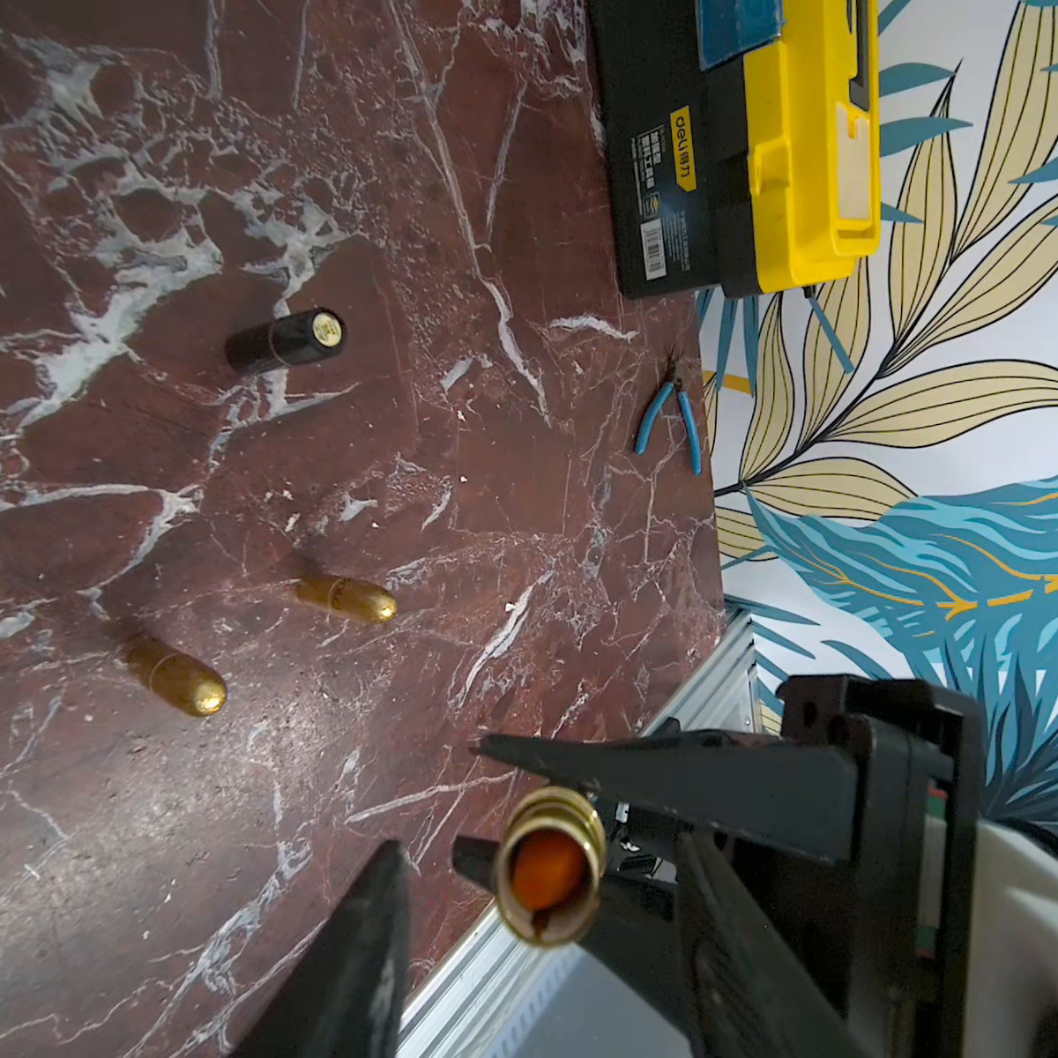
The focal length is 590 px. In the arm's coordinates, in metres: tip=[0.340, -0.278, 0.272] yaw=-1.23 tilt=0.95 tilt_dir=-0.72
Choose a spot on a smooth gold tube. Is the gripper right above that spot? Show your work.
Smooth gold tube: at (347, 597)
Going straight down, the gripper lands at: (544, 861)
Error right in the image ≈ 0.091 m (measured in the arm's xy plane; from this camera angle, the point appears left of the landing spot)
Error up in the image ≈ 0.008 m
Image right, in the arm's axes = (cos(yaw), sin(yaw)) = (cos(-1.23), sin(-1.23)) = (0.334, -0.942)
Image up, in the arm's axes = (-sin(yaw), cos(yaw)) = (0.942, 0.334)
Move = error right · image right + error up · image up = 0.091 · (0.334, -0.942) + 0.008 · (0.942, 0.334) = (0.038, -0.083) m
New position = tip + move = (0.340, -0.278) + (0.038, -0.083) = (0.378, -0.361) m
Length of the move = √(0.038² + (-0.083)²) = 0.091 m
Lined up (within 0.02 m)? 0.091 ≥ 0.02, so no
